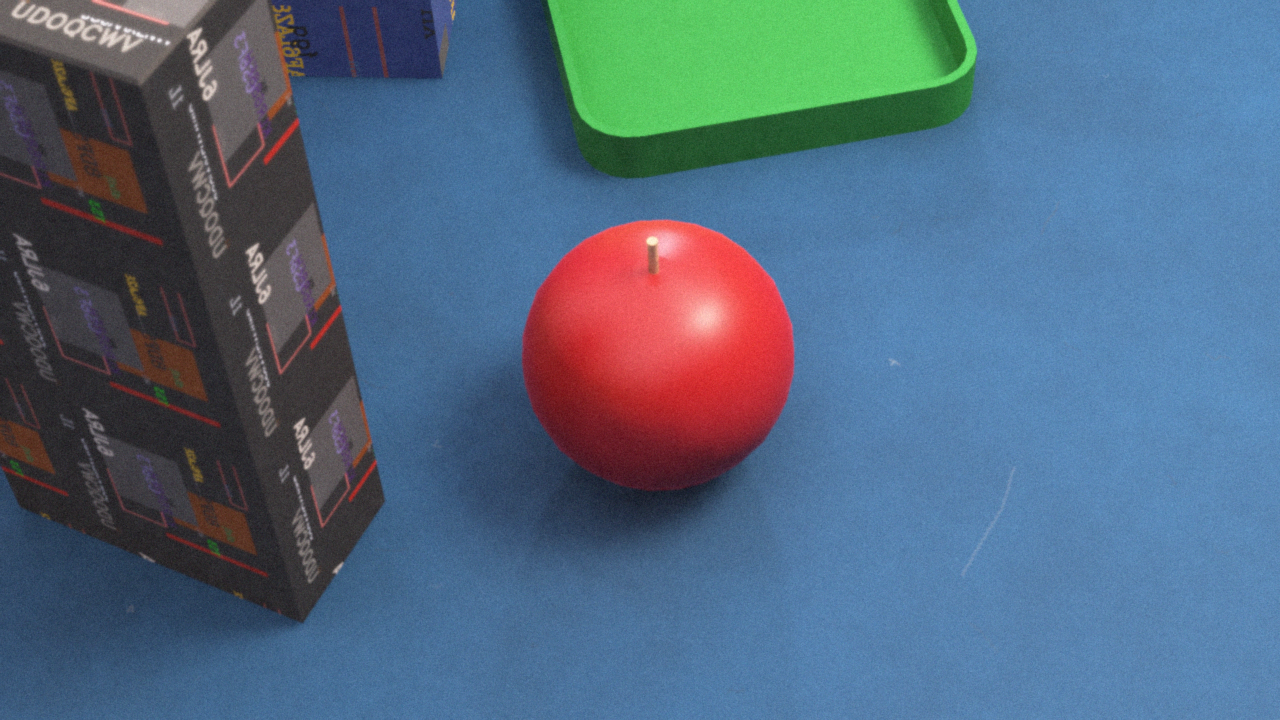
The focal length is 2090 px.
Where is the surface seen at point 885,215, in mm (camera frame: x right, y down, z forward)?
(68, -40, 577)

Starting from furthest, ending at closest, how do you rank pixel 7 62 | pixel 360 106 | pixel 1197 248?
1. pixel 360 106
2. pixel 1197 248
3. pixel 7 62

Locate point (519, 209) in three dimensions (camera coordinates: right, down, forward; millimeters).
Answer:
(-34, -42, 584)

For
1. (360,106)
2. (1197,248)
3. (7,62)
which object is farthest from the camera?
(360,106)

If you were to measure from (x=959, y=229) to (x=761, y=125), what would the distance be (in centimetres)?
6.2

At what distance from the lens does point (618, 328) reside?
479 mm

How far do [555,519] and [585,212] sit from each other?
0.10 meters

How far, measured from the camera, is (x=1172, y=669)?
482 mm

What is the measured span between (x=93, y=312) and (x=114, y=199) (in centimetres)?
4.4

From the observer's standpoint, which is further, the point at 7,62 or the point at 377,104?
the point at 377,104

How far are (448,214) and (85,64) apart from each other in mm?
220

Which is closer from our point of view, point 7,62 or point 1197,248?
point 7,62

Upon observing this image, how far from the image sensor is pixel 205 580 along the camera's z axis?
1.658ft

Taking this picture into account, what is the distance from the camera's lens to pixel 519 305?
561 millimetres

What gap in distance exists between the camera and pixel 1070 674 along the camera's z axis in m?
0.48

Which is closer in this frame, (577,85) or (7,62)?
(7,62)

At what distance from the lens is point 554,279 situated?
0.50 m

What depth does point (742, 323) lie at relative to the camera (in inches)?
19.03

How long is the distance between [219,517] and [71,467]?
43 mm

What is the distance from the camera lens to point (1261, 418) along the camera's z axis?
527 millimetres

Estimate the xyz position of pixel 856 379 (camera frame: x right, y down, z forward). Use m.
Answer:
(0.056, 0.005, 0.540)

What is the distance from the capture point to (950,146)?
0.59 m

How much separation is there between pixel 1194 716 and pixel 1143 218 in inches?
6.12
